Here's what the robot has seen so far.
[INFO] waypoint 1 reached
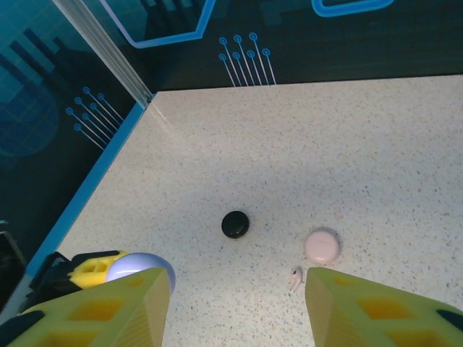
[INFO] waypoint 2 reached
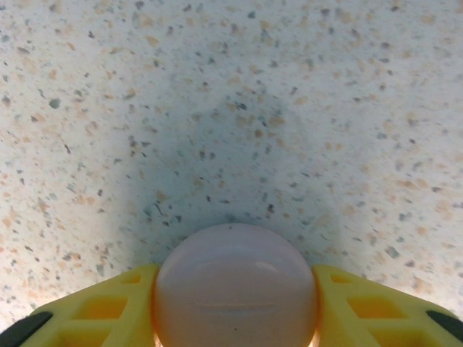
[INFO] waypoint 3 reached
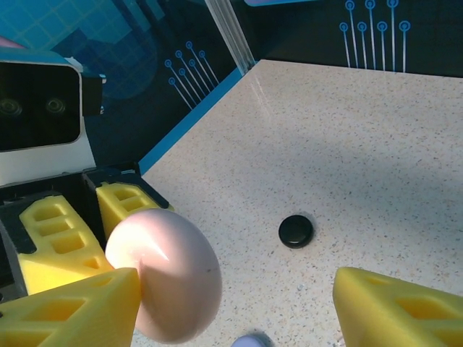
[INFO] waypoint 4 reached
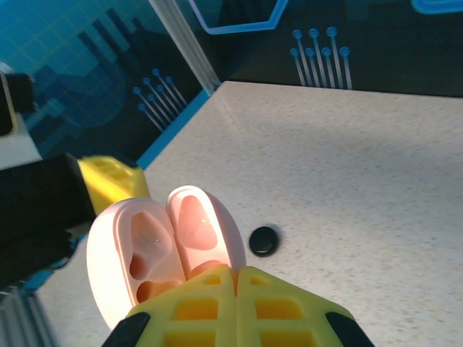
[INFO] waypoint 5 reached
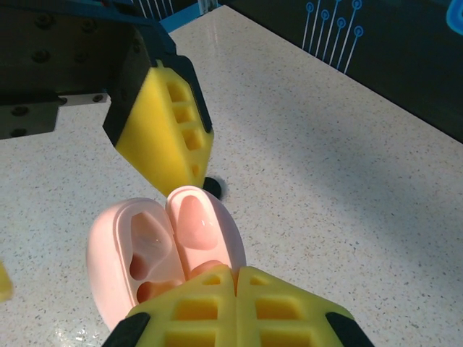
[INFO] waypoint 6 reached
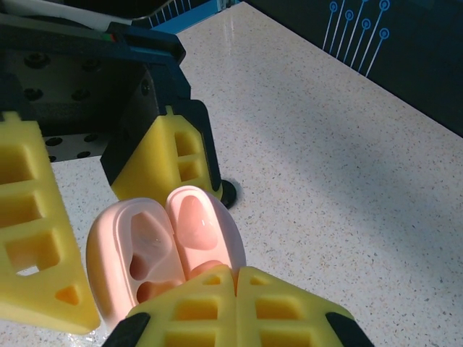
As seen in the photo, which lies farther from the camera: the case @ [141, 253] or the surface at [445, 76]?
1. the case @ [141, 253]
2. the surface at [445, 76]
2
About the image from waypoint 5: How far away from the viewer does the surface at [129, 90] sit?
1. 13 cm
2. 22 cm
1
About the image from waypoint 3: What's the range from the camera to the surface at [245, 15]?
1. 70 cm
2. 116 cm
1
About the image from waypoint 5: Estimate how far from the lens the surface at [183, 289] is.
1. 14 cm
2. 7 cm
2
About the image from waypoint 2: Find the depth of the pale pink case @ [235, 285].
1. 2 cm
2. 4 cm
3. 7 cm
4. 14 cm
3
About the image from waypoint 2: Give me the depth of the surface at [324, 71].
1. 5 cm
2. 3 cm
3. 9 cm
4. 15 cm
3
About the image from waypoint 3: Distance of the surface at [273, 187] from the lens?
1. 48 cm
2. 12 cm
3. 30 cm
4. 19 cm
1
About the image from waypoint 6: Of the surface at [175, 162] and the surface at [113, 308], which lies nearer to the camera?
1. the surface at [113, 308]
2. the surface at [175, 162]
1
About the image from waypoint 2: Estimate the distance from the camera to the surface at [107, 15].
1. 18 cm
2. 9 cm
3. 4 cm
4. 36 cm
2
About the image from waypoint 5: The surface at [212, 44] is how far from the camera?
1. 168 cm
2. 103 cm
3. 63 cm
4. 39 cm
3
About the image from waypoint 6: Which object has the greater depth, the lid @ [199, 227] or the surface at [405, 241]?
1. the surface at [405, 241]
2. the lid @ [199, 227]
1
